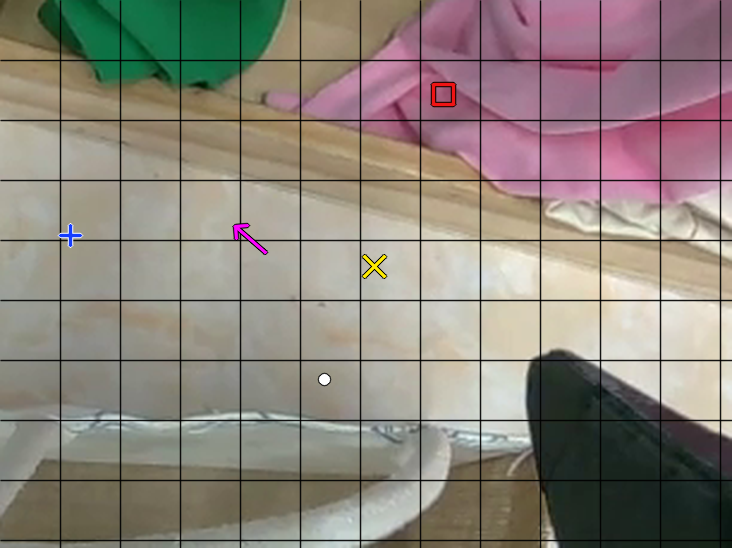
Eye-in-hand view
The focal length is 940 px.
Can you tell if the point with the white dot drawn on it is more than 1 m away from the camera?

no

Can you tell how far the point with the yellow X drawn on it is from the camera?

about 0.475 m

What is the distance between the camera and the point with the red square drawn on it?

about 0.469 m

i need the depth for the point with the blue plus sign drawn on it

about 0.438 m

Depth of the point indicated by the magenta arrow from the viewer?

about 0.462 m

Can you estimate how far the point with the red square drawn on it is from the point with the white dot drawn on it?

about 0.152 m

